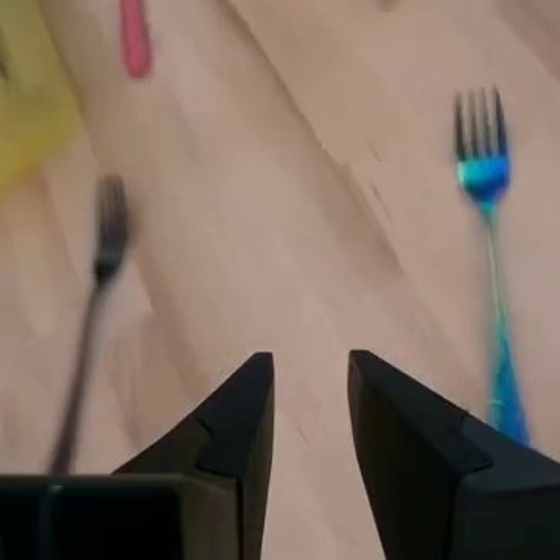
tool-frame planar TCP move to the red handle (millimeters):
108 left, 95 up
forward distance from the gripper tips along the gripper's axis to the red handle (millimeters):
311
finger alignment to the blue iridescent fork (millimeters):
96 right, 34 up
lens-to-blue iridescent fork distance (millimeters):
253
